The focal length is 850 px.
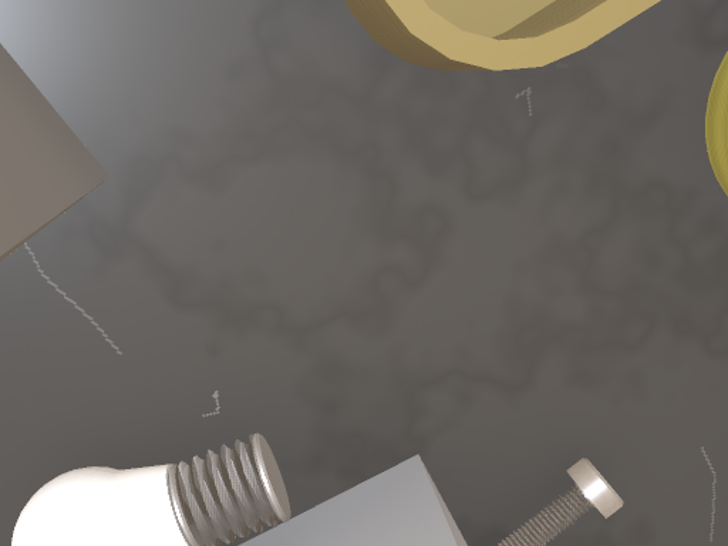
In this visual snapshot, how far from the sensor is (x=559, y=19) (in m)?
0.125

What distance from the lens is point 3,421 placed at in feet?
0.507

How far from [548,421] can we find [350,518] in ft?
0.143

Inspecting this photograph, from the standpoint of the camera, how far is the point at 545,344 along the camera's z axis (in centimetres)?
16.4

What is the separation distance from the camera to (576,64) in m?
0.153

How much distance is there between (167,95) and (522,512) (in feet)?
0.348

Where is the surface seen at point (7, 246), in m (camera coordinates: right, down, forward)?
(-0.037, -0.003, 0.086)

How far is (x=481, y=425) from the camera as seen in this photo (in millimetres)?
166

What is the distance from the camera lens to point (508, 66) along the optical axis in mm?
116

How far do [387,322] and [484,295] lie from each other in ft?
0.062

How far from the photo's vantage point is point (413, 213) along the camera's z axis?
0.509 feet

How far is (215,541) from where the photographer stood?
0.477 feet

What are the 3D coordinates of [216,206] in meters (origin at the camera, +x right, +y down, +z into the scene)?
(-0.026, -0.012, 0.150)

